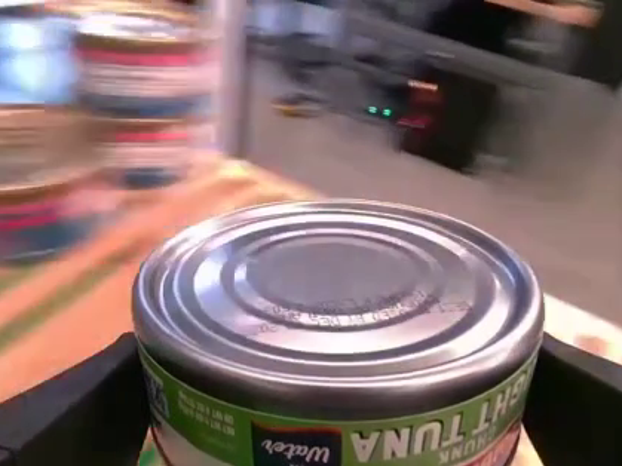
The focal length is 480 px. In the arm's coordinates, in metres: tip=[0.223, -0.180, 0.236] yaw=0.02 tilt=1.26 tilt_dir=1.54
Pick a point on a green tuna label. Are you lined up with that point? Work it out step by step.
Green tuna label: pixel (386, 454)
Where the gripper would land if it went straight down: (336, 350)
Gap right in the image ≈ 0.002 m
Gap up in the image ≈ -0.034 m
Image right, in the arm's axes = (cos(yaw), sin(yaw)) = (cos(0.02), sin(0.02)) = (1.000, 0.020)
Image up, in the arm's axes = (-sin(yaw), cos(yaw)) = (-0.020, 1.000)
Move = gap right × image right + gap up × image up = 0.002 × (1.000, 0.020) + (-0.034) × (-0.020, 1.000) = (0.003, -0.034) m
New position = tip + move = (0.223, -0.180) + (0.003, -0.034) = (0.226, -0.214) m
Length of the move = √(0.003² + (-0.034)²) = 0.034 m
Lined up (within 0.02 m)? 0.034 ≥ 0.02, so no
